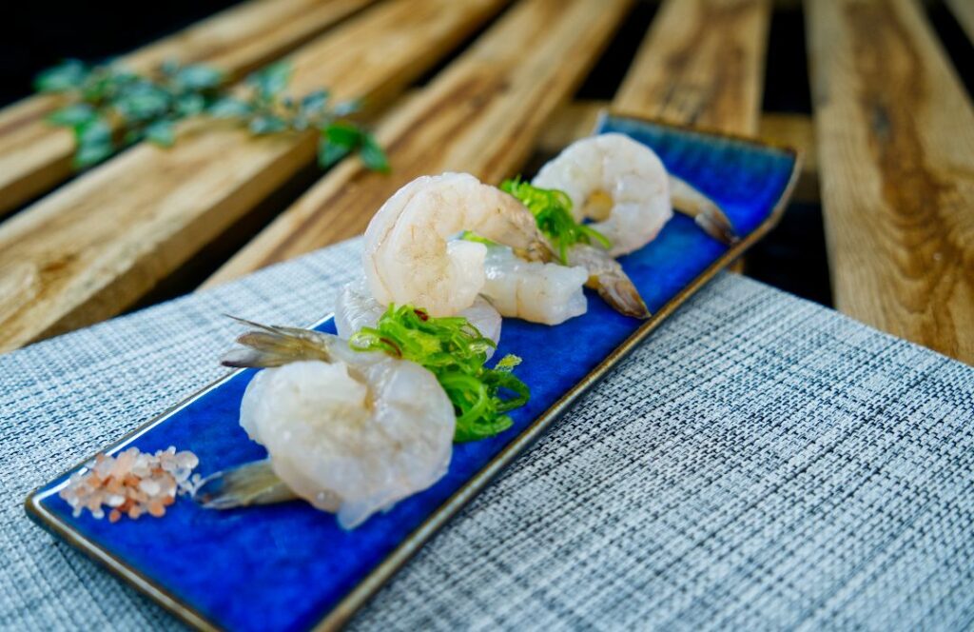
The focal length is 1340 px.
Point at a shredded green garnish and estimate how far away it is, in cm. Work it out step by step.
Location: (452, 365)
Edge pixels: (381, 316), (511, 409)
Size in pixels = √((511 − 381)² + (409 − 316)²) = 160 px
True size ≈ 4.0 cm
Distance = focal length × true size / size in pixels = 1340 × 4.0 / 160 = 33.5 cm
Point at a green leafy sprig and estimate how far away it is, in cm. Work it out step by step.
Location: (187, 94)
Edge pixels: (35, 86), (374, 139)
Size in pixels = √((374 − 35)² + (139 − 86)²) = 343 px
True size ≈ 15.1 cm
Distance = focal length × true size / size in pixels = 1340 × 15.1 / 343 = 59.0 cm
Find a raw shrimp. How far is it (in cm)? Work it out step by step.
Location: (335, 425)
Edge pixels: (242, 418), (452, 437)
Size in pixels = √((452 − 242)² + (437 − 418)²) = 211 px
True size ≈ 4.9 cm
Distance = focal length × true size / size in pixels = 1340 × 4.9 / 211 = 31.1 cm
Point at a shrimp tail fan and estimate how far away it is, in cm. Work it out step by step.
Location: (276, 346)
Edge pixels: (224, 354), (327, 344)
Size in pixels = √((327 − 224)² + (354 − 344)²) = 103 px
True size ≈ 2.5 cm
Distance = focal length × true size / size in pixels = 1340 × 2.5 / 103 = 32.5 cm
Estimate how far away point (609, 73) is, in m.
0.734
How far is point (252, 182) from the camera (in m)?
0.524
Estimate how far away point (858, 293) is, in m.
0.428
